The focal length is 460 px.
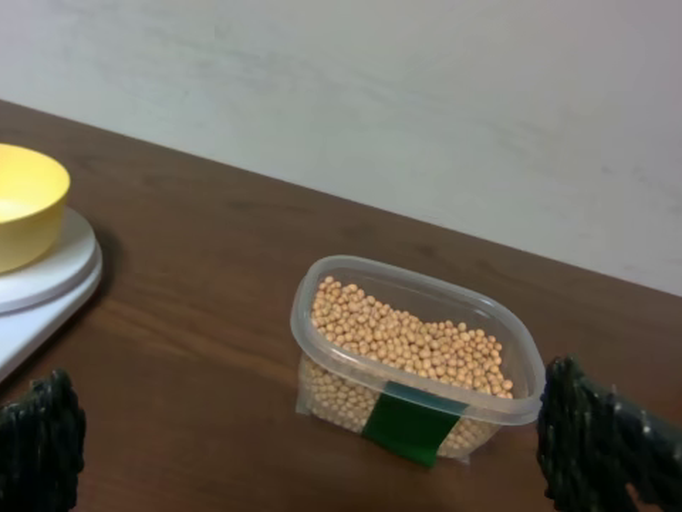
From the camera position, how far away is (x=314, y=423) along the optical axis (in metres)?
0.297

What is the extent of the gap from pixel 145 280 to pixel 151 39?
332mm

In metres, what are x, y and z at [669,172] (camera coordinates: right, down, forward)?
(0.382, -0.097, 0.567)

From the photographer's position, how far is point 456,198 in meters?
0.604

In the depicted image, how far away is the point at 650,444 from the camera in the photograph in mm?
69

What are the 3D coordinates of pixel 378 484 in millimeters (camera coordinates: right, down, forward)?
(22, 134, 272)

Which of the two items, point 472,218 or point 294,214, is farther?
point 472,218

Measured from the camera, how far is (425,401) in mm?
257

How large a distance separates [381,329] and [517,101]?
36.4 cm

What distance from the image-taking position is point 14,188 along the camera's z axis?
0.320m

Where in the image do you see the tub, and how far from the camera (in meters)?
(326,387), 0.278 meters

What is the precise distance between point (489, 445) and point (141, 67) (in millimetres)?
551

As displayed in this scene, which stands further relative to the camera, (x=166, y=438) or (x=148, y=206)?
(x=148, y=206)

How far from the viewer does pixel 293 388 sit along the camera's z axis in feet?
1.038

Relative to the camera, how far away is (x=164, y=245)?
415 mm

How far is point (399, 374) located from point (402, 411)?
30mm

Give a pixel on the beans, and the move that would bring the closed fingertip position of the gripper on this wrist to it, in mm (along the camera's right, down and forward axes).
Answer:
(412, 342), offset (55, 22, 213)

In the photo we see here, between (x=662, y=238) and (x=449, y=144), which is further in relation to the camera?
(x=662, y=238)

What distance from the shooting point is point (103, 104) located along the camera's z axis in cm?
57.7
